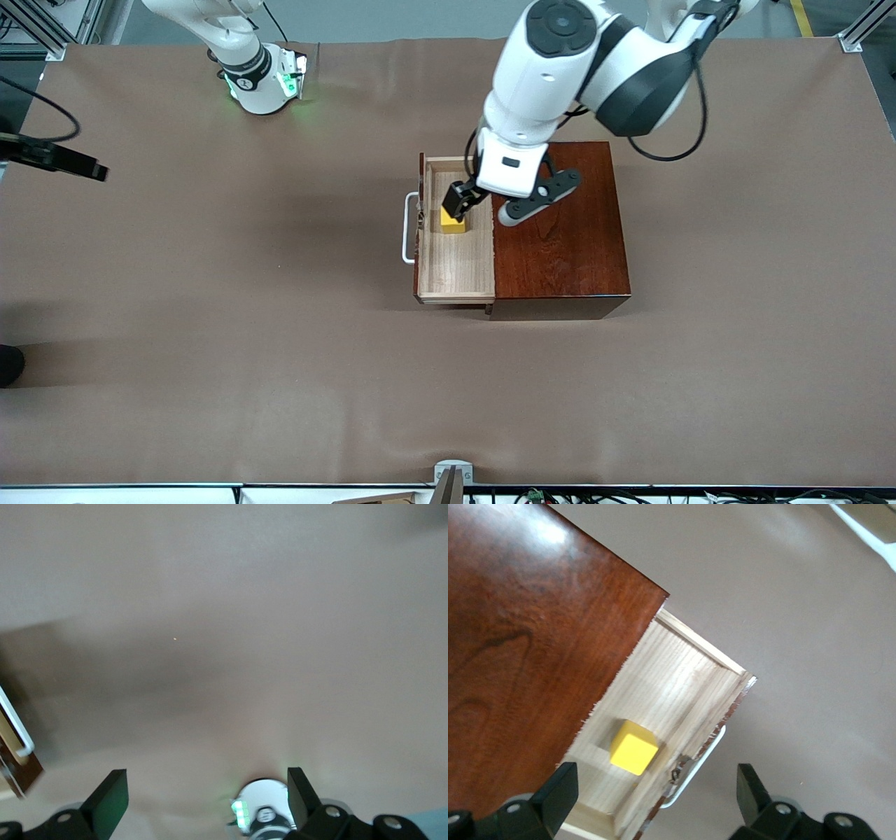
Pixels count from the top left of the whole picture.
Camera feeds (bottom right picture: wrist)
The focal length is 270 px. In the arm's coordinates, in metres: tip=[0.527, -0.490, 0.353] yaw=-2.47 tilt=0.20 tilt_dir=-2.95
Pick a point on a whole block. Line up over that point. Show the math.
Whole block: pixel (635, 747)
Where the gripper would land: (637, 688)
Gap right in the picture ≈ -0.008 m
Gap up in the picture ≈ -0.070 m
Picture right, in the arm's axes = (cos(yaw), sin(yaw)) = (cos(-2.47), sin(-2.47)) = (-0.783, -0.622)
Picture up, in the arm's axes = (-sin(yaw), cos(yaw)) = (0.622, -0.783)
Move = gap right × picture right + gap up × picture up = -0.008 × (-0.783, -0.622) + (-0.070) × (0.622, -0.783) = (-0.037, 0.060) m
New position = tip + move = (0.527, -0.490) + (-0.037, 0.060) = (0.490, -0.430) m
Distance to move = √((-0.037)² + 0.060²) = 0.070 m
Lined up before moving (within 0.02 m)? 0.070 ≥ 0.02, so no
